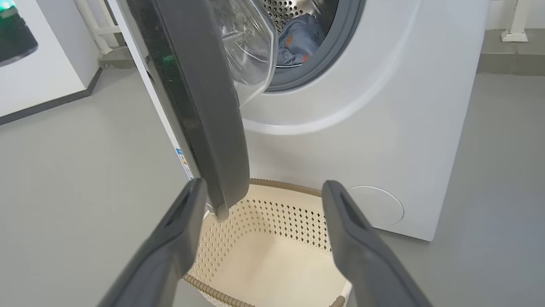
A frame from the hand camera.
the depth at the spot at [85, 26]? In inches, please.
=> The camera is 62.8 in from the spot at [85, 26].
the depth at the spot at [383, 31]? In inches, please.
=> The camera is 14.0 in from the spot at [383, 31].
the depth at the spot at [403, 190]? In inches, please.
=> The camera is 18.5 in from the spot at [403, 190].
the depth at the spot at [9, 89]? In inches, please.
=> The camera is 53.2 in from the spot at [9, 89].
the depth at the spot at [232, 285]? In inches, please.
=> The camera is 20.7 in from the spot at [232, 285].
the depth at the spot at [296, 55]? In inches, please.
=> The camera is 21.3 in from the spot at [296, 55].
